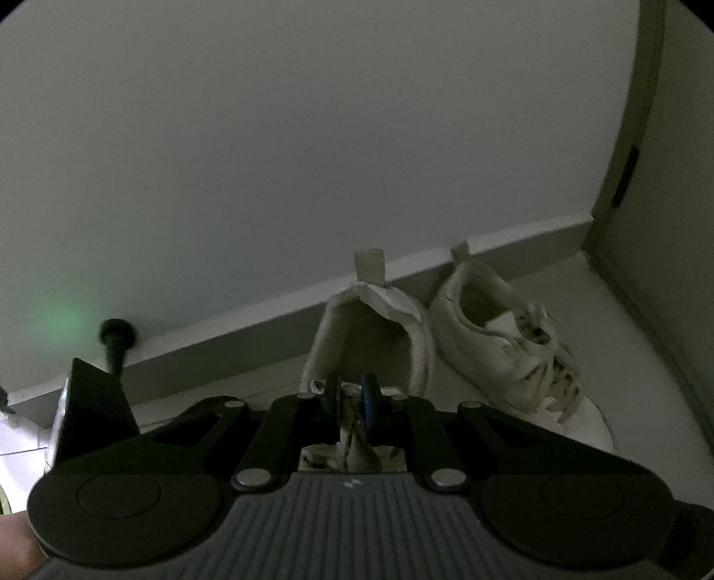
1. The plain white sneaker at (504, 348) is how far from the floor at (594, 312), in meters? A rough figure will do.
0.27 meters
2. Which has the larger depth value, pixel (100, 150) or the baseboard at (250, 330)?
the baseboard at (250, 330)
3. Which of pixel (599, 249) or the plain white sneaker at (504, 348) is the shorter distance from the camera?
the plain white sneaker at (504, 348)
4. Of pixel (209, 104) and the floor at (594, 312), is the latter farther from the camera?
yes
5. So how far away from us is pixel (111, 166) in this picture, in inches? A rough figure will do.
7 inches
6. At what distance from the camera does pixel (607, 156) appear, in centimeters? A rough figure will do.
32 centimeters
